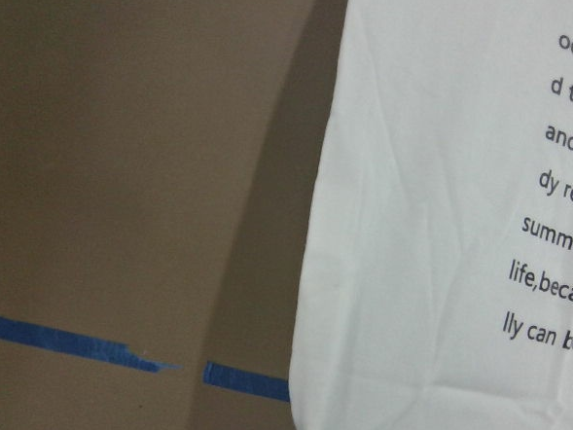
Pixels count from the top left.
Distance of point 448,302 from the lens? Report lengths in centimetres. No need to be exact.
21
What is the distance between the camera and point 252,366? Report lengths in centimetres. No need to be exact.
21
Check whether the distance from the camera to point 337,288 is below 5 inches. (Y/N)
N
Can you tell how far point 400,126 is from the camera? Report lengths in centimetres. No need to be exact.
21
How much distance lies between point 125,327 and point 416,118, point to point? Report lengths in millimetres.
164
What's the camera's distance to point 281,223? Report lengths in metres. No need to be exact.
0.21
